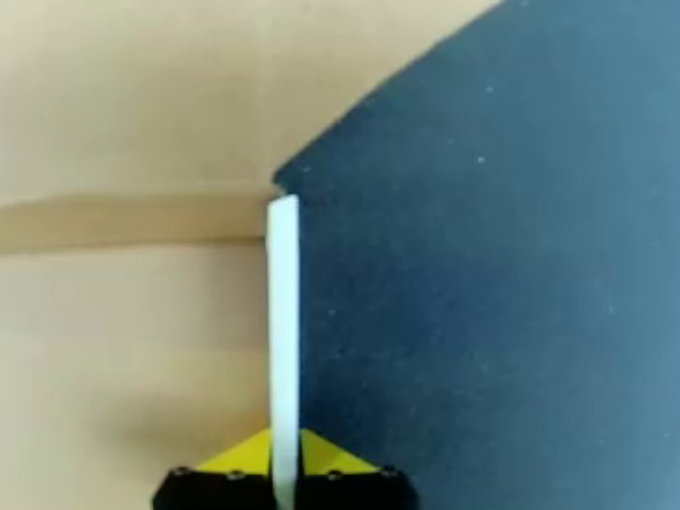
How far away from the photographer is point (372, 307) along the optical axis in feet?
0.38

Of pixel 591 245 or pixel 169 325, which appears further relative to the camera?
pixel 591 245

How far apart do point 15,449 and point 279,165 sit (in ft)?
0.43

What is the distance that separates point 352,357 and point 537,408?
0.08 m

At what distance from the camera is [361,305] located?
114 mm

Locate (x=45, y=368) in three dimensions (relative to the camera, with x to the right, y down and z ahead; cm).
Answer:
(-8.8, 3.4, 9.0)

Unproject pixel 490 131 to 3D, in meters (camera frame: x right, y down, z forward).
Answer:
(0.055, -0.044, 0.129)

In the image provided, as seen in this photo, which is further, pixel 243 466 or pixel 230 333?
pixel 230 333

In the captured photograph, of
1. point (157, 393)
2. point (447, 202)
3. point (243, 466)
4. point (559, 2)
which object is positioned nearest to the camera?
point (243, 466)

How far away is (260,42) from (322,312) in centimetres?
9.2

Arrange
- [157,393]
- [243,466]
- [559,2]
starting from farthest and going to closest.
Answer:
[559,2], [157,393], [243,466]

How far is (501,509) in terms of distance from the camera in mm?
120

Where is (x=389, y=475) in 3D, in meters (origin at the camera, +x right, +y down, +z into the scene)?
(0.012, 0.047, 0.075)

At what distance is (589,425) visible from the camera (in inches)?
5.12

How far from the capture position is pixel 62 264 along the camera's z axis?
94mm

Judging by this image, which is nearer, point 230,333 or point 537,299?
point 230,333

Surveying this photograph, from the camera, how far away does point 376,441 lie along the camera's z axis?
112 millimetres

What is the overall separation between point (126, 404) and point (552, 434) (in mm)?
151

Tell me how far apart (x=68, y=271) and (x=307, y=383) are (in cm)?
7.9

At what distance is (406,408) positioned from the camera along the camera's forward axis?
114 millimetres

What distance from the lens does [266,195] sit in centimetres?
11.3

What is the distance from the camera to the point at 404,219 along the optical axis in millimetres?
119

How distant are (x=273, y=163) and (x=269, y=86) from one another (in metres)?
0.03
